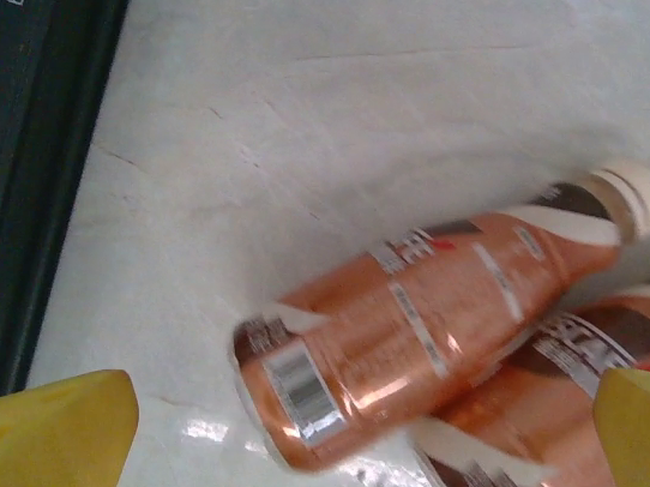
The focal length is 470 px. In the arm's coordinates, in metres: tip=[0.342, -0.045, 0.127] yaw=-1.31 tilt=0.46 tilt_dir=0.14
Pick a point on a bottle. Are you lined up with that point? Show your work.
Bottle: pixel (387, 336)
Spot straight below the gripper: (354, 336)
Offset right in the image ≈ 0.009 m
Offset up in the image ≈ 0.000 m
Image right, in the arm's axes = (cos(yaw), sin(yaw)) = (cos(-1.31), sin(-1.31)) = (0.258, -0.966)
Image up, in the arm's axes = (-sin(yaw), cos(yaw)) = (0.966, 0.258)
Move = offset right × image right + offset up × image up = 0.009 × (0.258, -0.966) + 0.000 × (0.966, 0.258) = (0.002, -0.009) m
Goal = tip + move = (0.342, -0.045) + (0.002, -0.009) = (0.344, -0.054) m
Length of the move = √(0.002² + (-0.009)²) = 0.009 m
Lined up (within 0.02 m)? 0.009 < 0.02, so yes
